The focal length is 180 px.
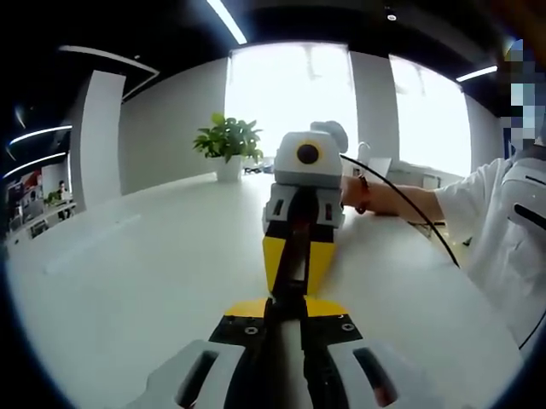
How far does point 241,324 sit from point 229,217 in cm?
27.5

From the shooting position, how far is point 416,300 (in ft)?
0.360

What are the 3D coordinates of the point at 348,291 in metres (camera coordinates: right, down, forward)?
(0.058, 0.067, 0.138)

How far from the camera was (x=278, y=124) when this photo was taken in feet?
7.016

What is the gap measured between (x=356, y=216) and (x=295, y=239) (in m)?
0.155

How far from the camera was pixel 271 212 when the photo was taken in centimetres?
19.7

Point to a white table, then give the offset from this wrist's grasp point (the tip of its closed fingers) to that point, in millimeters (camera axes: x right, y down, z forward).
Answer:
[145, 282], offset (-138, 20, 15)

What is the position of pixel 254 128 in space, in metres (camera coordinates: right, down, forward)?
(-0.135, -0.444, 0.856)

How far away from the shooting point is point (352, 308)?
0.118 meters

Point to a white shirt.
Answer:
[499, 230]

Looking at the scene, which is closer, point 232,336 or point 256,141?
point 232,336

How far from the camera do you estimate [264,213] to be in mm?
199

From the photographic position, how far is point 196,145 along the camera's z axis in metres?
0.838

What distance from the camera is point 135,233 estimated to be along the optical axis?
0.257 metres

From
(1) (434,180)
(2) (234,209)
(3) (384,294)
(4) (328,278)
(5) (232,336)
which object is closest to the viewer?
(5) (232,336)

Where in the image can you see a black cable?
(417,208)

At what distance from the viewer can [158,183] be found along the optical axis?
2513 millimetres

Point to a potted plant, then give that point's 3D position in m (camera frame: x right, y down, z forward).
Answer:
(228, 141), at (-0.247, -0.344, 0.778)

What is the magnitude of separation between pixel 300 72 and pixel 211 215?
8.047ft

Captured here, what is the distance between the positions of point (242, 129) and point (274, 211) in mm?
781

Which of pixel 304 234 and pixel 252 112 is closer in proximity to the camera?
pixel 304 234
